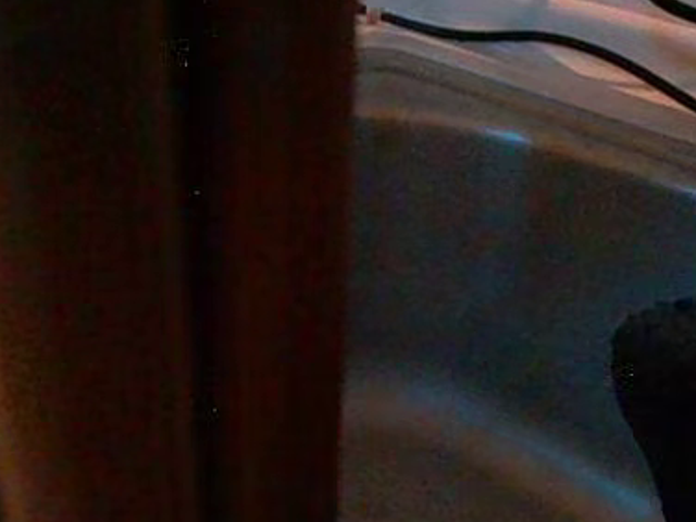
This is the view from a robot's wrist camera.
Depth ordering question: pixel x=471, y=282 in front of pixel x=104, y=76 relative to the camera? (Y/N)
N
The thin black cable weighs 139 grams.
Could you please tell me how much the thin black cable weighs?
The thin black cable weighs 139 grams.
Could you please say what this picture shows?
A dark reddish-brown upright shape fills the left side, with a smooth, greyish curved surface beside it, a thin black cable at the top and a black rounded shape at the right edge.
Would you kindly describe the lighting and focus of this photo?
Dim, blurry and grainy
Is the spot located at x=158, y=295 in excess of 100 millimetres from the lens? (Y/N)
N
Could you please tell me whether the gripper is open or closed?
It can't be determined here
